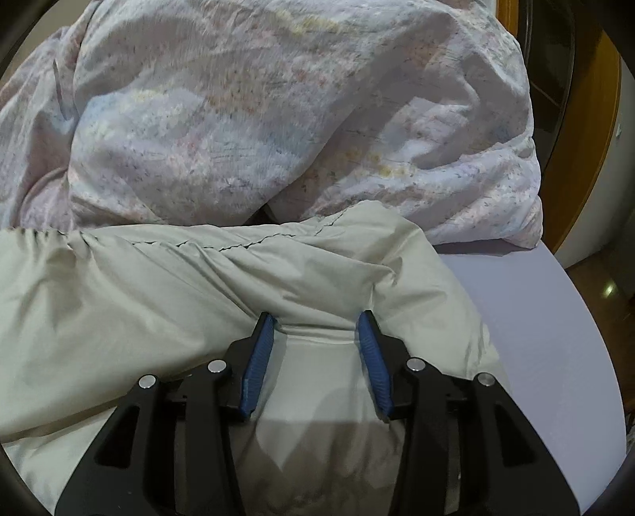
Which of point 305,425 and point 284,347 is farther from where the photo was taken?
point 284,347

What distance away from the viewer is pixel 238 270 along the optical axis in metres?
0.119

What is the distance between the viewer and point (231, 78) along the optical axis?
0.411 feet

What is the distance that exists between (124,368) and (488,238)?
0.314 meters

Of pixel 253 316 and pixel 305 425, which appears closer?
pixel 305 425

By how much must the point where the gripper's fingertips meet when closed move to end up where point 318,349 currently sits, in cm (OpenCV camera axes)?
(-0.1, 1.0, -1.1)

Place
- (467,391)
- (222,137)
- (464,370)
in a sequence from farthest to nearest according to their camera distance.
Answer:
(222,137) → (464,370) → (467,391)

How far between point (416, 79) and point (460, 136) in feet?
0.208

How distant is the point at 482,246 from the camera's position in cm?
23.8

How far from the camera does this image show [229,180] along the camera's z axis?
6.24 inches

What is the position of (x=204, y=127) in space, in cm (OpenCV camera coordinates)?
(-8.0, -9.2, 14.3)

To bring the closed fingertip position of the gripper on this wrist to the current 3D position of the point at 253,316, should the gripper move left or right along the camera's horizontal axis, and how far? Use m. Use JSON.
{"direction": "left", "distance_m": 0.035}

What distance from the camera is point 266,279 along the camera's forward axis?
120 mm

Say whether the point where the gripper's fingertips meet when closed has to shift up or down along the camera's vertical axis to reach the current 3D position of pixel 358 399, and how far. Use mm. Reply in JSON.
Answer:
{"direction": "down", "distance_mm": 26}

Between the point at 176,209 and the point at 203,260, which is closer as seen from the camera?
the point at 203,260

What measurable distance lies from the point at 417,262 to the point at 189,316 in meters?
0.121

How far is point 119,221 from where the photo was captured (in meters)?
0.152

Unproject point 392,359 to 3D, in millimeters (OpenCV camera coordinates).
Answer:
(28, 38, 82)

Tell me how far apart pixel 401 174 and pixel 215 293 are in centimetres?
15.5

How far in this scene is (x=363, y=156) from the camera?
0.580ft

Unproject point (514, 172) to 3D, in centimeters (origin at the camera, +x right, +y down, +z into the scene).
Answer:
(21.8, -9.4, 19.2)

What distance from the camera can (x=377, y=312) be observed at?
0.127 metres

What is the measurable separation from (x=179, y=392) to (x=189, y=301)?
5.2cm

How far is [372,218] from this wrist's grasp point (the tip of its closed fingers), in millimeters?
65

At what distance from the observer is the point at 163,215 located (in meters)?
0.166

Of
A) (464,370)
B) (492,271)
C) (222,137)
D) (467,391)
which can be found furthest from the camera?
(492,271)

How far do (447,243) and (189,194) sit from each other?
244mm
